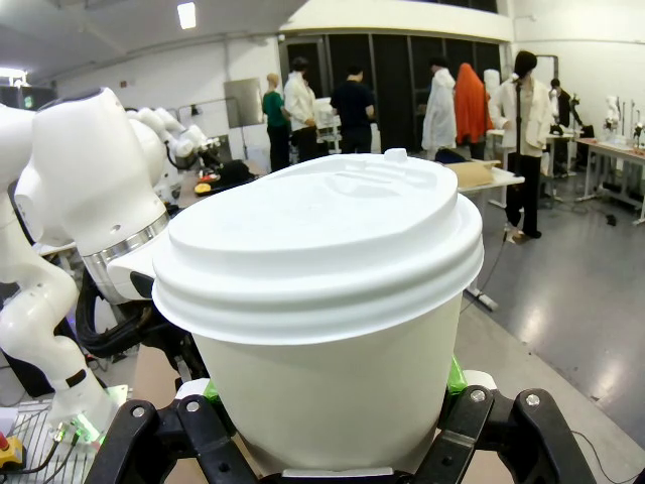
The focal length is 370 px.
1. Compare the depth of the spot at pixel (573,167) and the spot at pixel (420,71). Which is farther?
spot at pixel (420,71)
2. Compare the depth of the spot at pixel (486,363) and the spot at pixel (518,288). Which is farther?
spot at pixel (518,288)
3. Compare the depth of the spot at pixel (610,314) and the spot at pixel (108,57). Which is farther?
spot at pixel (108,57)
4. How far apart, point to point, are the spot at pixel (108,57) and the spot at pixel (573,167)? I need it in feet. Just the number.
27
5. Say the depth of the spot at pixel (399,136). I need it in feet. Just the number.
22
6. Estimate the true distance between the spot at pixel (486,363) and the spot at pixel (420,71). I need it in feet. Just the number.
20
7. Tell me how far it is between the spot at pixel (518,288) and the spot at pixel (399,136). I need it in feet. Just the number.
16
